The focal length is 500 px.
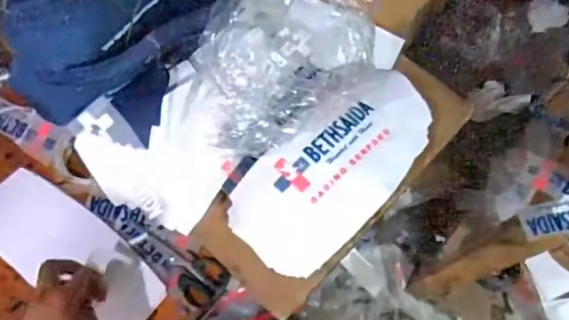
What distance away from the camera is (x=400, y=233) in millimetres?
1434

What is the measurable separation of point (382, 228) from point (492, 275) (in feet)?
1.056

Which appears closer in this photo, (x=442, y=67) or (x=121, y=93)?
(x=121, y=93)

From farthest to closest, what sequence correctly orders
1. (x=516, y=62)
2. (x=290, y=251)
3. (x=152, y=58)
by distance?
(x=516, y=62)
(x=152, y=58)
(x=290, y=251)

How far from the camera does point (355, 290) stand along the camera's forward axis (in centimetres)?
132.4

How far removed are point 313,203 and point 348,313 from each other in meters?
0.821

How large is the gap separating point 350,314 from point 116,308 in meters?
0.838

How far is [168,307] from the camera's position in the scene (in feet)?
2.040

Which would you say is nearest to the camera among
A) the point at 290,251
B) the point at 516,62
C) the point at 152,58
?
the point at 290,251

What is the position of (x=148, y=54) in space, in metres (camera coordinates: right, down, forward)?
(-0.179, -0.139, 0.659)

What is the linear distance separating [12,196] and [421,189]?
1062 mm

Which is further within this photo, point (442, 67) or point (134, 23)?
point (442, 67)

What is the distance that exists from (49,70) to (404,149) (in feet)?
1.593

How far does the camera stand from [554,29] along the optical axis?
1.524 m

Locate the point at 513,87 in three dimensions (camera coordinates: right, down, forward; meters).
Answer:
(0.718, -0.227, 1.565)

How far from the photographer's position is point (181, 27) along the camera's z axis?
2.174ft

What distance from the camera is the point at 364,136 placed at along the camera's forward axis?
60.2 cm

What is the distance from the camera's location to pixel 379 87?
0.642 m

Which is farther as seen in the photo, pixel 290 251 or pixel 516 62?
pixel 516 62

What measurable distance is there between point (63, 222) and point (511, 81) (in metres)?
1.402

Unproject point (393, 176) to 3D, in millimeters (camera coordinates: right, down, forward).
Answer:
(133, 20, 610)

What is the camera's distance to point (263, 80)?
2.226ft

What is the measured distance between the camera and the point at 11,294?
24.99 inches
